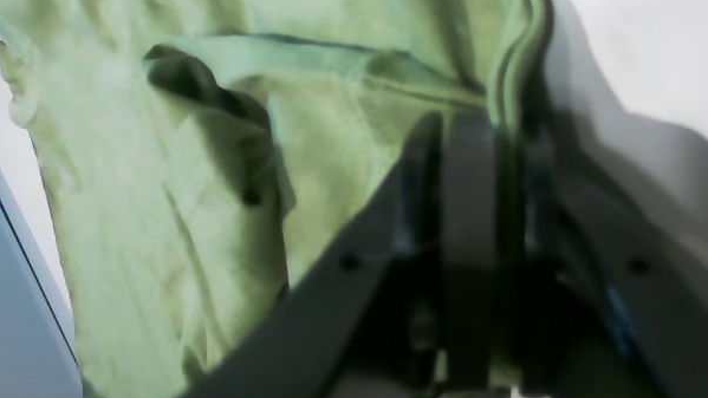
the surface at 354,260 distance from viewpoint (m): 0.09
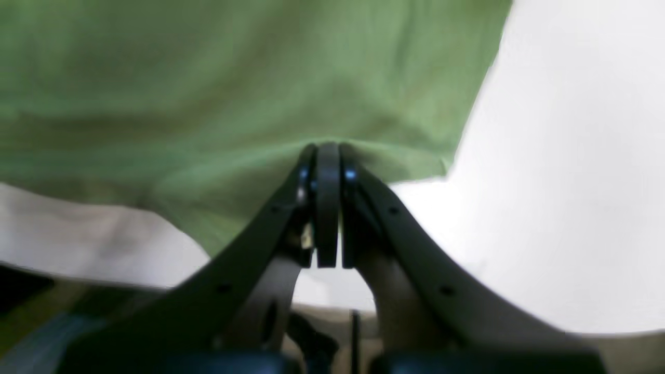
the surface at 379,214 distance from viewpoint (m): 0.08
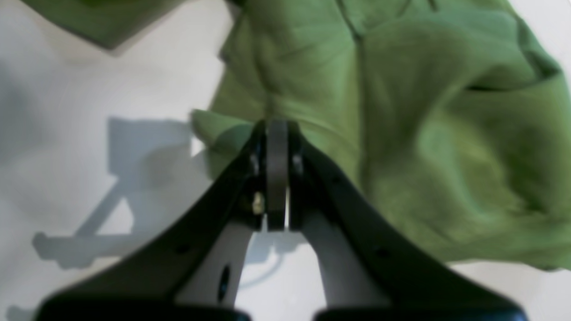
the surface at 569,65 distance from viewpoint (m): 0.23
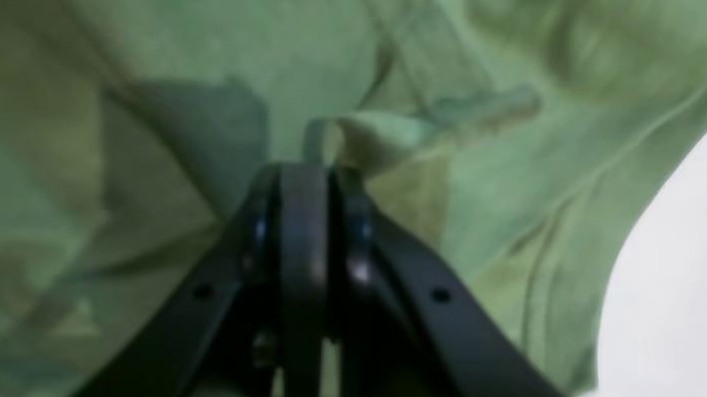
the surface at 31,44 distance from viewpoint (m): 0.14
